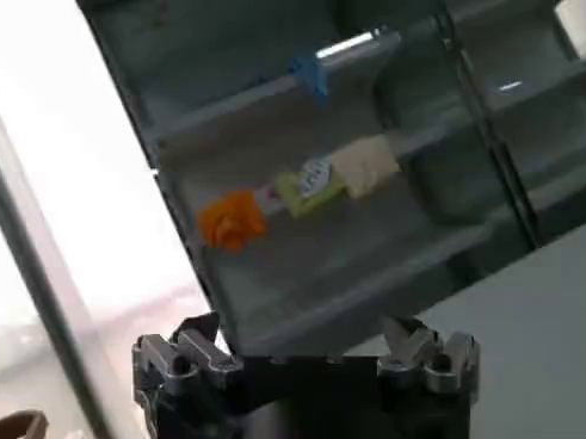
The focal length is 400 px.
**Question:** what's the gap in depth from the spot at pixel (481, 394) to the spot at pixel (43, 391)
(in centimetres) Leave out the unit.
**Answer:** 118

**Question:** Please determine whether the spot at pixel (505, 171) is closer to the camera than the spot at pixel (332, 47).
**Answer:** yes

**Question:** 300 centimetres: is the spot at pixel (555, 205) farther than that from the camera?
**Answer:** no

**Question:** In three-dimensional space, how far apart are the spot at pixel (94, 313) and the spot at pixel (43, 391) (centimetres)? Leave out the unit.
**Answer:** 39

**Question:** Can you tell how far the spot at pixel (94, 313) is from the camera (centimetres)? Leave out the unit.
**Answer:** 163

